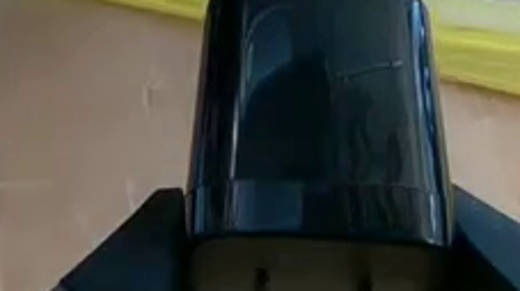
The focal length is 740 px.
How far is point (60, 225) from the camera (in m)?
0.200
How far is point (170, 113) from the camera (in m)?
0.218
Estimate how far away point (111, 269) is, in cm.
7.6
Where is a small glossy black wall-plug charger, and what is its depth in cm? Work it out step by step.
Location: (317, 175)
Edges: (188, 207), (450, 207)
Size in pixels = 450 - 188 = 262 px
Actual size ≈ 2.9 cm
Distance from the camera = focal length × actual size / size in pixels = 740 × 2.9 / 262 = 8.2 cm
